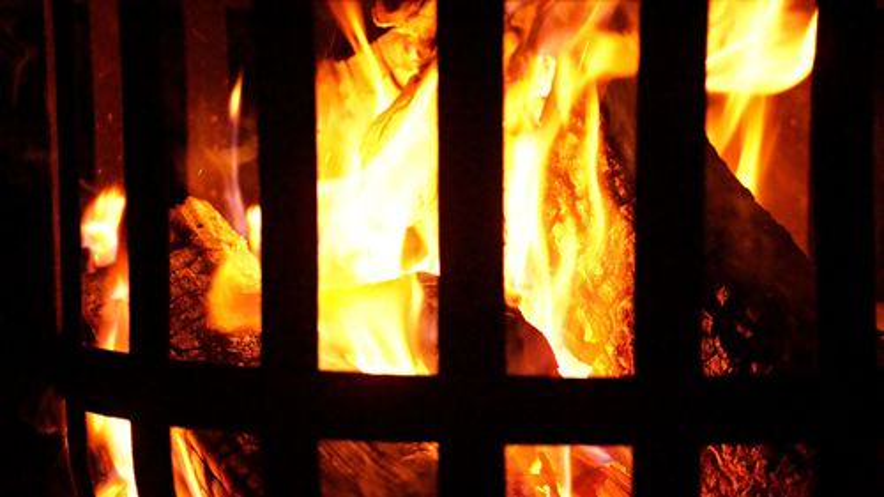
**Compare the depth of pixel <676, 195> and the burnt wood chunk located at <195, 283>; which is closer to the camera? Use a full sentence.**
In the comparison between pixel <676, 195> and the burnt wood chunk located at <195, 283>, the closer to the camera is pixel <676, 195>.

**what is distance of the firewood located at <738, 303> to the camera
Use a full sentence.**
The firewood located at <738, 303> is at a depth of 810 millimetres.

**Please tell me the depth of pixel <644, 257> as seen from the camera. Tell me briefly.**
Pixel <644, 257> appears at a camera distance of 739 millimetres.

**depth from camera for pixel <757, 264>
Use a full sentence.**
The estimated depth of pixel <757, 264> from the camera is 817 millimetres.

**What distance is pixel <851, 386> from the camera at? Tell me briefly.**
The photo places pixel <851, 386> at a depth of 758 millimetres.

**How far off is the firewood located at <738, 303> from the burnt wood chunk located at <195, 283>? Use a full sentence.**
Measured point to point, the burnt wood chunk located at <195, 283> and the firewood located at <738, 303> are 338 millimetres apart.

